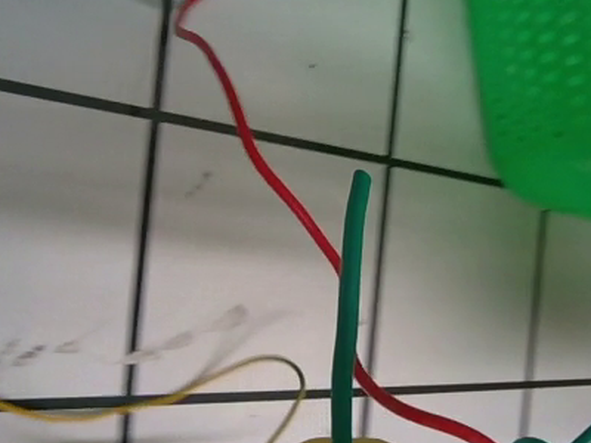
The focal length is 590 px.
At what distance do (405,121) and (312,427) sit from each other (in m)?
0.136

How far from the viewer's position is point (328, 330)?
0.239 metres

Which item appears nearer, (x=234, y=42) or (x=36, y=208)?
(x=36, y=208)

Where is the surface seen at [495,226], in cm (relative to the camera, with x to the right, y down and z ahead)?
(9.8, 0.3, 28.0)

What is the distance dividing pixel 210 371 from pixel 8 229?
0.084 m

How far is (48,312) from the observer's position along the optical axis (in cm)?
19.3

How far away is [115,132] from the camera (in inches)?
8.00

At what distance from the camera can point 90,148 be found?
0.200 meters

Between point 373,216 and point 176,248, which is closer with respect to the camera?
point 176,248

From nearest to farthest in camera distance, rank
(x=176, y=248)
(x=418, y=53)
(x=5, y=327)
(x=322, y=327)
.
(x=5, y=327) → (x=176, y=248) → (x=322, y=327) → (x=418, y=53)

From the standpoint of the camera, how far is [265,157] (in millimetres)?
227

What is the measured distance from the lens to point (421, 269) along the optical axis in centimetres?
26.0

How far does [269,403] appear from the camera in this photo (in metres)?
0.227

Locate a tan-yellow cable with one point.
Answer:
(27, 414)

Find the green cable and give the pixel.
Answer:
(349, 324)

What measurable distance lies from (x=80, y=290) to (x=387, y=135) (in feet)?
0.451

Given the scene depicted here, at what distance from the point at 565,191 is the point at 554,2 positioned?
0.239ft

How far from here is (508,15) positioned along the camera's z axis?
0.239 metres

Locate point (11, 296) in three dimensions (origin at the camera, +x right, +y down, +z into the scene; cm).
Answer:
(-8.9, 2.4, 18.9)
